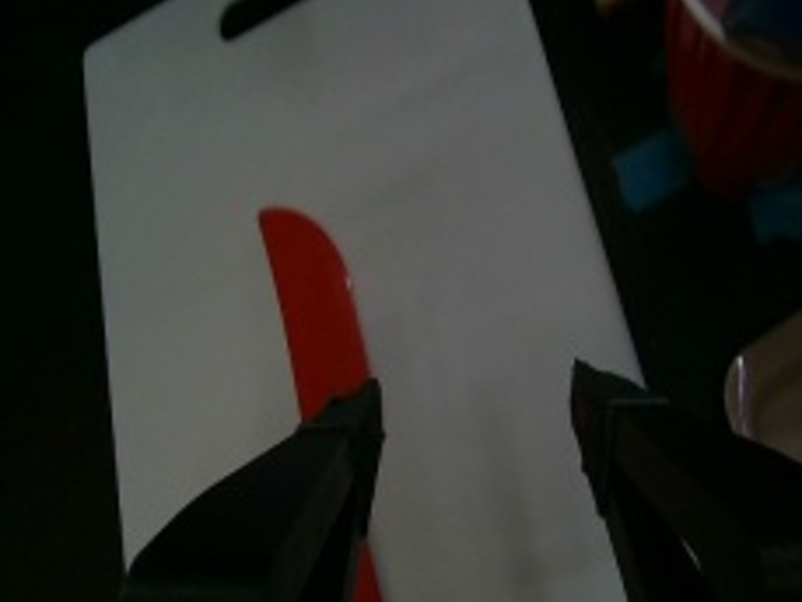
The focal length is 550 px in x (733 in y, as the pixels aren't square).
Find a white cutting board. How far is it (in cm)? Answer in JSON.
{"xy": [408, 106], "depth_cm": 29.7}
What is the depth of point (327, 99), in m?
0.309
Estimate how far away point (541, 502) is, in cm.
24.1
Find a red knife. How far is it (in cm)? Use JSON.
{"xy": [313, 285], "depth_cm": 28.5}
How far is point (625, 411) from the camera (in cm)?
11.4
